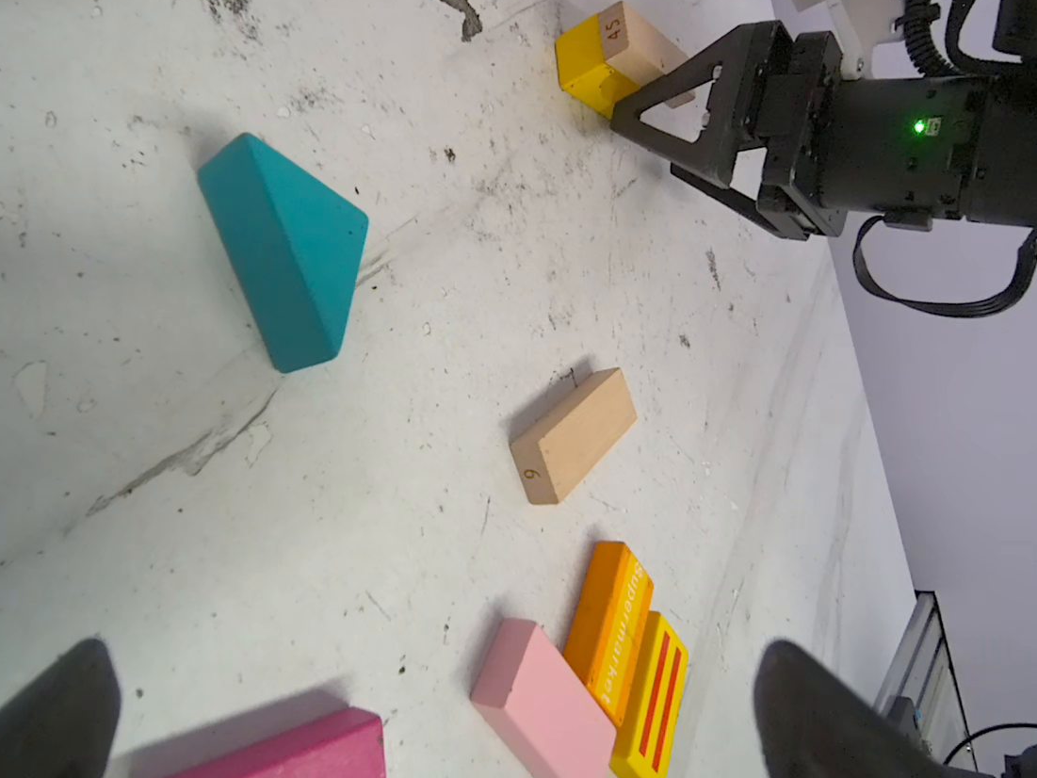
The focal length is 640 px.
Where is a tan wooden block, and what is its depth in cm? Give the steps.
Pixel: (568, 441)
Edges: (553, 408), (597, 462)
Size in the image = sqrt((597 - 553)^2 + (462 - 408)^2) = 70 px
Actual size ≈ 3.0 cm
Distance = focal length * actual size / size in the image = 640 * 3.0 / 70 = 27.4 cm
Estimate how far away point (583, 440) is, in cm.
26.2
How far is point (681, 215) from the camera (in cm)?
41.8
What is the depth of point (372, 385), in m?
0.21
